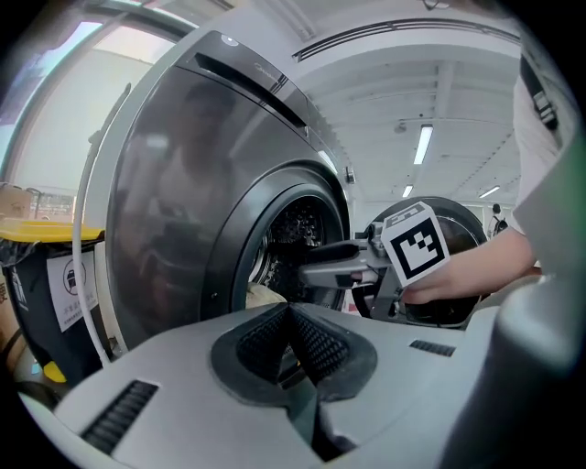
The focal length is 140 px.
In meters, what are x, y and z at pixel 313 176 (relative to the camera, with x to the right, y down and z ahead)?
(0.043, -0.109, 0.238)

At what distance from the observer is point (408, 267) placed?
0.391ft

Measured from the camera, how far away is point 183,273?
0.09 meters

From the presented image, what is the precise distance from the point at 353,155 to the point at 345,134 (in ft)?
2.69

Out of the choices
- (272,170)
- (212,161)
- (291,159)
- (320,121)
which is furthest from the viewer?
(320,121)

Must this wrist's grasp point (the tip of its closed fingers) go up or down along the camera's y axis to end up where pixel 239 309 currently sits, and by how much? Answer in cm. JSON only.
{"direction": "down", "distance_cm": 2.4}

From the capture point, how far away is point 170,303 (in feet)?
0.27

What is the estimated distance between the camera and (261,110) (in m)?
0.12

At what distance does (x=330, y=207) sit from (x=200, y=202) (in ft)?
0.96

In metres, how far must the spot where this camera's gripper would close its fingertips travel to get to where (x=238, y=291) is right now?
0.06

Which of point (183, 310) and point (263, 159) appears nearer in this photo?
point (183, 310)

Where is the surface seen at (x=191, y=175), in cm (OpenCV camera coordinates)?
(-7.4, -4.6, 8.8)

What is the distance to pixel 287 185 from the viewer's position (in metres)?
0.18

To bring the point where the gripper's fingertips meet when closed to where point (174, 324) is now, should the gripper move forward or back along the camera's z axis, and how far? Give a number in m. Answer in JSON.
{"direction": "back", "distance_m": 0.029}

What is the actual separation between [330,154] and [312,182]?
10.0cm

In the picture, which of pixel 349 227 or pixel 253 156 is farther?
pixel 349 227

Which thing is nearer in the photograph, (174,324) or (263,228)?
(174,324)

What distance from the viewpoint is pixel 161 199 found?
74 millimetres

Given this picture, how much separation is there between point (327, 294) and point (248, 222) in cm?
39.4

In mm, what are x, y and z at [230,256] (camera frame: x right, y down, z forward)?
(-55, 18, 124)

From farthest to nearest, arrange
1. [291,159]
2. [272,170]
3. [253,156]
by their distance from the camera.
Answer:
[291,159]
[272,170]
[253,156]

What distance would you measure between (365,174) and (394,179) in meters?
1.01

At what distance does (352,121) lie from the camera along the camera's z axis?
1.93m

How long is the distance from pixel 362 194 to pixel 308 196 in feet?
20.56

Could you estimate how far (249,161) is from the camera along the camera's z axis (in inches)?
4.86

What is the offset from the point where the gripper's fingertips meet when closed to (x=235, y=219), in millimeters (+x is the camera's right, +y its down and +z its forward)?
(-57, -69, 13)

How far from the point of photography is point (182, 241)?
8.8 cm
